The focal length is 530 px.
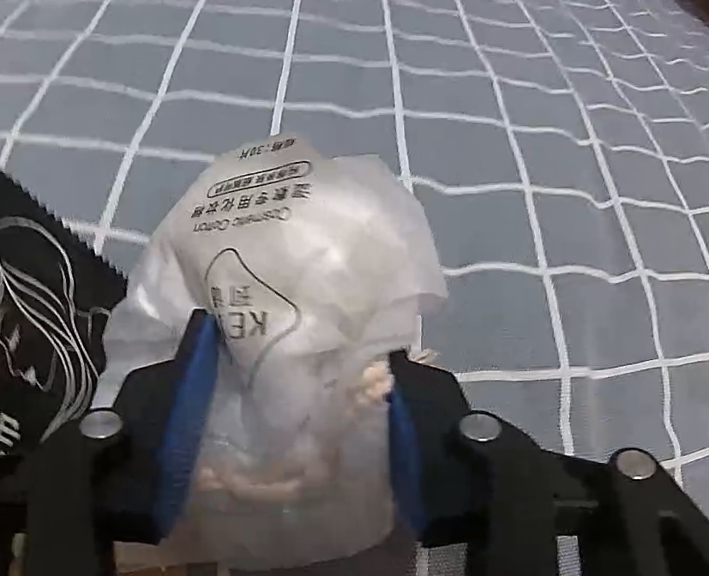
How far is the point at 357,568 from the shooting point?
12.0 cm

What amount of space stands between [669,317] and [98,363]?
193 millimetres

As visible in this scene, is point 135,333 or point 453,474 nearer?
point 453,474

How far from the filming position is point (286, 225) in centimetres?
10.7

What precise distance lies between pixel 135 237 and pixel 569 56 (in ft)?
0.850

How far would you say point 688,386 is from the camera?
164 mm

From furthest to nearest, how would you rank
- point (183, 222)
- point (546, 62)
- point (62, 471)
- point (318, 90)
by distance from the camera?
point (546, 62), point (318, 90), point (183, 222), point (62, 471)

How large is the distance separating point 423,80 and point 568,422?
0.518ft

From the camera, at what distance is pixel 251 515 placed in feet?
0.336

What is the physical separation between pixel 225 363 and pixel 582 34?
1.037 ft

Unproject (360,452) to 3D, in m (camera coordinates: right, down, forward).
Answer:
(0.002, 0.032, 0.100)

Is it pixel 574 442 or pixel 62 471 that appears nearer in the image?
pixel 62 471

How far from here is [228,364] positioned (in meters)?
0.108

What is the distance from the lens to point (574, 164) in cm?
21.1

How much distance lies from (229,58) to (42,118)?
0.085 metres

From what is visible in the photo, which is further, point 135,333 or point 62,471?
point 135,333

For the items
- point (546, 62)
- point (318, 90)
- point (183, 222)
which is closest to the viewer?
point (183, 222)

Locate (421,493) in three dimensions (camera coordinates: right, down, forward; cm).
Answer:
(1.0, 3.0, 7.3)

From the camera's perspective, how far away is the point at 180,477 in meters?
0.079

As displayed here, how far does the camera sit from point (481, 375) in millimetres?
152

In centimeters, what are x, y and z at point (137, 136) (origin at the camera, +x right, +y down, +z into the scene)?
(-7.8, -5.4, 17.4)

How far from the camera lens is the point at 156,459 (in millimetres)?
73
